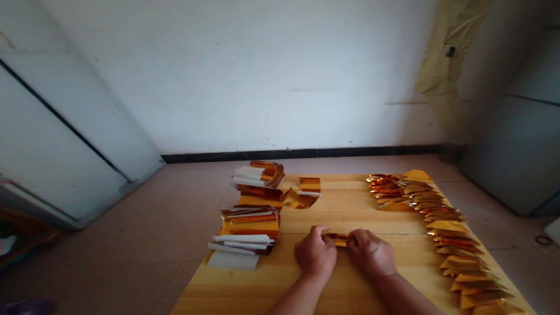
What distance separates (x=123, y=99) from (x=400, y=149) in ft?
7.18

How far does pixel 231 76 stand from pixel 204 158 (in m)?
0.96

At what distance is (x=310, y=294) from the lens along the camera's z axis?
0.30m

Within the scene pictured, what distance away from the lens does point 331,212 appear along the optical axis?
0.52m

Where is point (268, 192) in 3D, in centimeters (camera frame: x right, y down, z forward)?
(-3.1, 14.7, 65.8)

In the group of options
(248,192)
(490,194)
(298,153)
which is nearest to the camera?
(248,192)

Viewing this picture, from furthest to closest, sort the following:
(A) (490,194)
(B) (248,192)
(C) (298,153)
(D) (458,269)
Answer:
(C) (298,153)
(A) (490,194)
(B) (248,192)
(D) (458,269)

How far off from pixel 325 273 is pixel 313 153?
152.4 centimetres

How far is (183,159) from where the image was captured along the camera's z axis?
2.10 m

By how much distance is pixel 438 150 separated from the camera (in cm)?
146.2

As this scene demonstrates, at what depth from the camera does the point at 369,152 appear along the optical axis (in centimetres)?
172.0

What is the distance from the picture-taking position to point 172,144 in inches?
76.67

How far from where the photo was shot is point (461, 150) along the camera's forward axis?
1.36m

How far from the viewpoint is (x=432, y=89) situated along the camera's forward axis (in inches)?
48.98

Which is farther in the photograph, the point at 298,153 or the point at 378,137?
the point at 298,153

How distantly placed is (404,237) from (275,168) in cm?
44.6

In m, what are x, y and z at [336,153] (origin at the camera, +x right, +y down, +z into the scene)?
(0.502, -0.054, 1.781)

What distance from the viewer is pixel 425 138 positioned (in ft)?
4.86

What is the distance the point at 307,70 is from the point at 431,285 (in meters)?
1.58

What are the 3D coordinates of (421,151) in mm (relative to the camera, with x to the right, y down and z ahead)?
(1217, -77, 1567)

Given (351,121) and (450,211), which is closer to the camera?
(450,211)

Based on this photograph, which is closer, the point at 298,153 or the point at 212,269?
the point at 212,269

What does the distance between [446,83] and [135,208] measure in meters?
2.35
